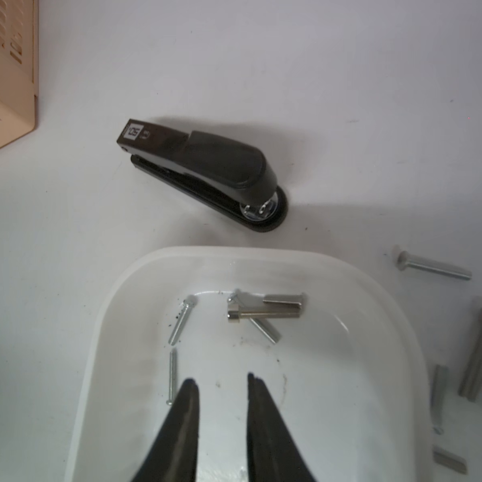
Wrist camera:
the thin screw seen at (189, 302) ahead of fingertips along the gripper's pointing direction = 99 mm
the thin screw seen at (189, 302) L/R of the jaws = left
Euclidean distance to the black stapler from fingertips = 114 mm
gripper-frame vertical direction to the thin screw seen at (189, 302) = down
